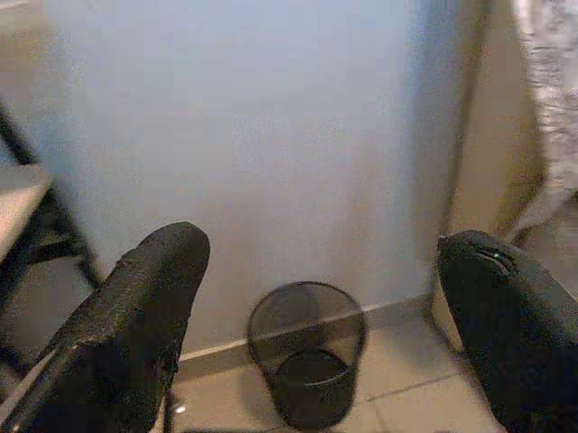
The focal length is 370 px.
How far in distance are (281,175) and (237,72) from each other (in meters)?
0.200

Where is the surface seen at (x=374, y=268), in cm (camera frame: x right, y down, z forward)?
(19.7, 12.5, 87.9)

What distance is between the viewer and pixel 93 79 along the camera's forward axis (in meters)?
0.517

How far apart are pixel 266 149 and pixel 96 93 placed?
0.272m

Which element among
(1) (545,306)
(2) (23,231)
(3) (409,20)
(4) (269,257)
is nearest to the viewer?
(1) (545,306)

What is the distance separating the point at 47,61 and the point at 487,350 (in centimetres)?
59.9

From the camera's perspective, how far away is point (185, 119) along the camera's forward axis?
0.582 metres

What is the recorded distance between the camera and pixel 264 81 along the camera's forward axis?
579 millimetres

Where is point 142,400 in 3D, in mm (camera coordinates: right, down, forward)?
(-27, 33, 66)

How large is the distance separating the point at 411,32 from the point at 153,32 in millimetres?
395

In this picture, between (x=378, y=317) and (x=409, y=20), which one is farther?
(x=378, y=317)

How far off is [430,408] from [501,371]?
0.906 m

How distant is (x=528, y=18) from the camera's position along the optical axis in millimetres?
432

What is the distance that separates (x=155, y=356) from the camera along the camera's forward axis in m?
0.069

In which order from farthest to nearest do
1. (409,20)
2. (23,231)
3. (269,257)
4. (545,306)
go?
(269,257) > (409,20) > (23,231) > (545,306)

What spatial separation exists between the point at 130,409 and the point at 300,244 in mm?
733

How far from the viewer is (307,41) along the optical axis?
561 millimetres

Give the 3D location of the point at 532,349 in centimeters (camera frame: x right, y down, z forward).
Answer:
(4.2, 2.3, 6.4)

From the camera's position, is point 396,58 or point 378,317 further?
point 378,317

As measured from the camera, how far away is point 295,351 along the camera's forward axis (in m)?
0.947

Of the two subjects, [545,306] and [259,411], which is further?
[259,411]

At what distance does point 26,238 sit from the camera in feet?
1.489

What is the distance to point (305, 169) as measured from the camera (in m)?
0.691
